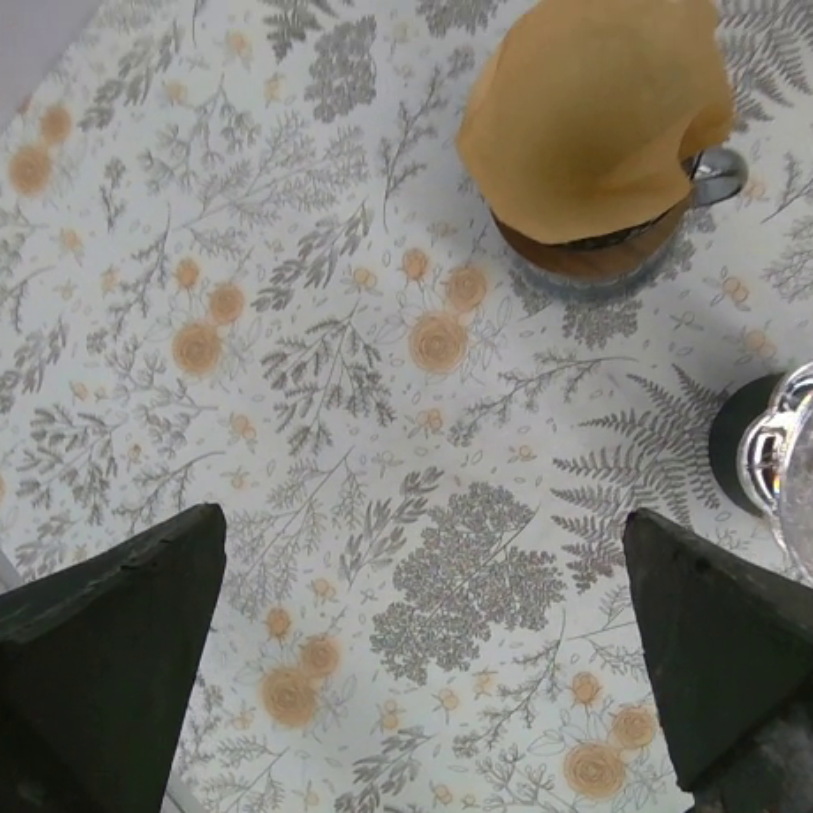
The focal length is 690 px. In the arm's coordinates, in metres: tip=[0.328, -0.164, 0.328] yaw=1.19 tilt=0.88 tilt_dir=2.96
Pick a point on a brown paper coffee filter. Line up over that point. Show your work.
Brown paper coffee filter: at (600, 92)
Spot straight below the gripper: (532, 455)
Error right in the picture ≈ 0.039 m
Error up in the picture ≈ 0.164 m
Picture right, in the arm's axes = (cos(yaw), sin(yaw)) = (cos(1.19), sin(1.19)) = (0.372, 0.928)
Picture up, in the arm's axes = (-sin(yaw), cos(yaw)) = (-0.928, 0.372)
Move = error right × picture right + error up × picture up = 0.039 × (0.372, 0.928) + 0.164 × (-0.928, 0.372) = (-0.138, 0.097) m
Goal = tip + move = (0.328, -0.164) + (-0.138, 0.097) = (0.190, -0.067) m
Distance to move = √((-0.138)² + 0.097²) = 0.169 m
Lined up already (within 0.02 m)? 0.169 ≥ 0.02, so no
